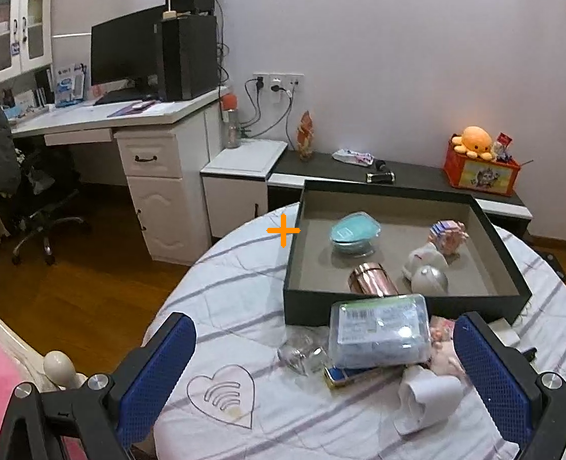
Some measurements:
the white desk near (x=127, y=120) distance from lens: 105.3 cm
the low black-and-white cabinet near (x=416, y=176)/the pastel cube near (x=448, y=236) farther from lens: the low black-and-white cabinet
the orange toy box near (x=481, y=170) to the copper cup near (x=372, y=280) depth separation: 82.8 cm
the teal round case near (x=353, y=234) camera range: 39.6 cm
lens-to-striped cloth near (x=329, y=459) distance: 20.2 cm
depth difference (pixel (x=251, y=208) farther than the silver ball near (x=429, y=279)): 103.8 cm
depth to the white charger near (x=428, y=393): 20.2 cm
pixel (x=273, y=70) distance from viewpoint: 134.1 cm
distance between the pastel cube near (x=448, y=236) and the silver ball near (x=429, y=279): 10.5 cm
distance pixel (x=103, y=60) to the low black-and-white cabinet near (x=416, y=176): 173.6 cm
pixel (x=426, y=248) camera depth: 34.1 cm
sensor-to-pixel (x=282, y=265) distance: 40.1 cm
